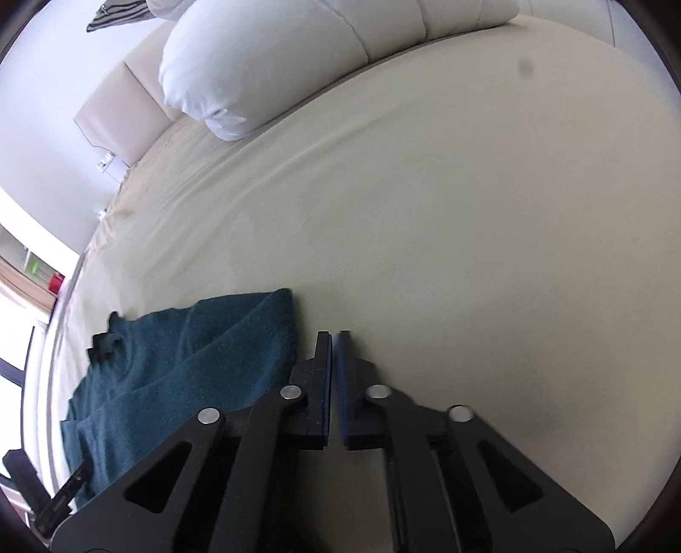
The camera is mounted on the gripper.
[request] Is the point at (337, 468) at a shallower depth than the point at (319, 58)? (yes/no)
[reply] yes
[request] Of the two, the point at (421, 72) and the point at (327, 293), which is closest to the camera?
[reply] the point at (327, 293)
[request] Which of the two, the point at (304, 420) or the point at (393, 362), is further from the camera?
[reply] The point at (393, 362) sits farther back.
